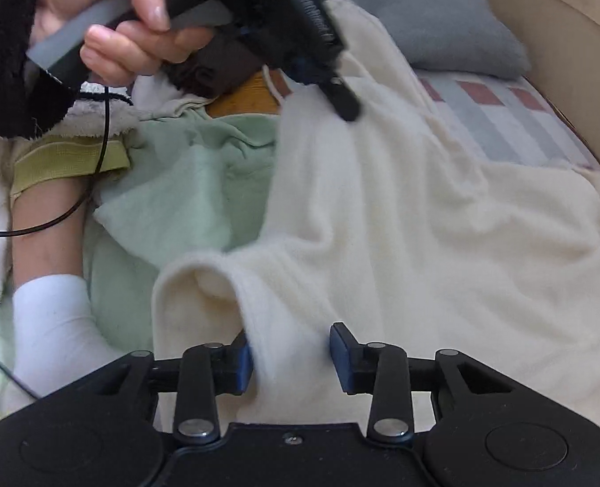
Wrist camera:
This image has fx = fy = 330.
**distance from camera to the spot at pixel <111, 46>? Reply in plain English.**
Seen from the camera, the spot at pixel <111, 46> lies at a depth of 6.2 in.

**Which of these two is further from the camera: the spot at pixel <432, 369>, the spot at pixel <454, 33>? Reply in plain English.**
From the camera's viewpoint, the farther of the spot at pixel <432, 369> and the spot at pixel <454, 33> is the spot at pixel <454, 33>.

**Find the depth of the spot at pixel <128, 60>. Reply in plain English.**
In camera coordinates, the spot at pixel <128, 60> has a depth of 6.7 in.

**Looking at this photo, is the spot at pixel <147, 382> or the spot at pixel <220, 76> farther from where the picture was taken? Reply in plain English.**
Comparing the spot at pixel <147, 382> with the spot at pixel <220, 76>, the object at greater depth is the spot at pixel <220, 76>.

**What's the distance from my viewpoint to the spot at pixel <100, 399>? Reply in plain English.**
The spot at pixel <100, 399> appears at a camera distance of 2.3 in.

